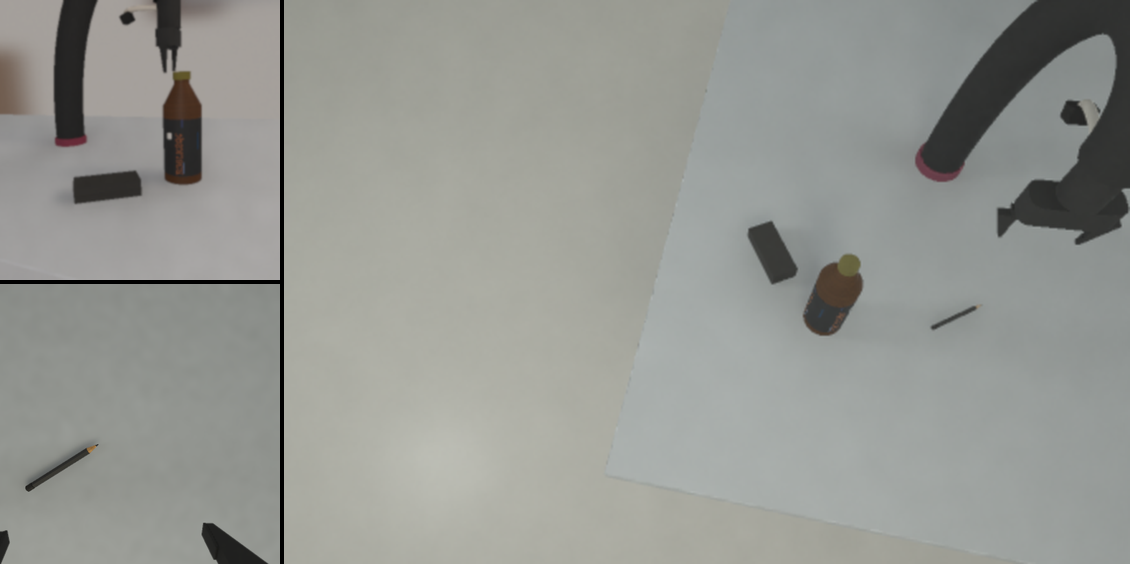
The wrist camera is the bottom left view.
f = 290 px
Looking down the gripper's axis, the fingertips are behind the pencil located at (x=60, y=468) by 18 centimetres.
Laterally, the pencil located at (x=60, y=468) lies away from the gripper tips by 5 centimetres to the left.
